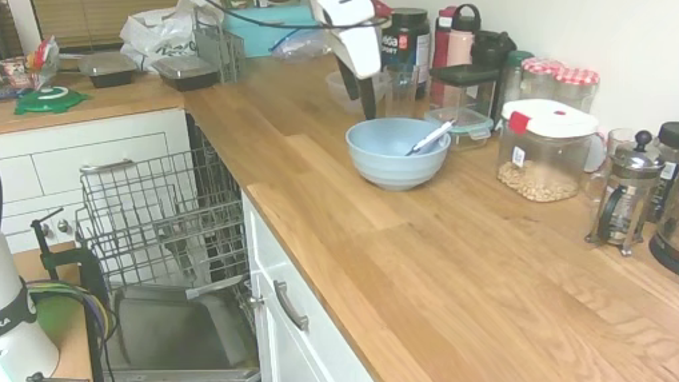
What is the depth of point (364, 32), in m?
0.750
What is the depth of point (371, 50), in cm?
76.2
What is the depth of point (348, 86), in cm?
93.5
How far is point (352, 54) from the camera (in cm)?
75.7
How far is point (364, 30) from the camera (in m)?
0.750
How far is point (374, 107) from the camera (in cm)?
87.2
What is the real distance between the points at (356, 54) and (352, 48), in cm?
1.0
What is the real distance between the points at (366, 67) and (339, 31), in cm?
6.5
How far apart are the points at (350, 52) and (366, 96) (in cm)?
10.7
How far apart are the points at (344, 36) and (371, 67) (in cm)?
6.1
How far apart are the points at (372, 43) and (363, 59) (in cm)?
2.6
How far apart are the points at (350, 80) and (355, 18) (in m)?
0.196
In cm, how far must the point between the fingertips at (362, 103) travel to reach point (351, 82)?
4.8
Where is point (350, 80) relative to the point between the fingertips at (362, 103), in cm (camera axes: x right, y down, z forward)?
-2.1, -4.3, 1.3
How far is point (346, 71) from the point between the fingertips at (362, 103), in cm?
6.4
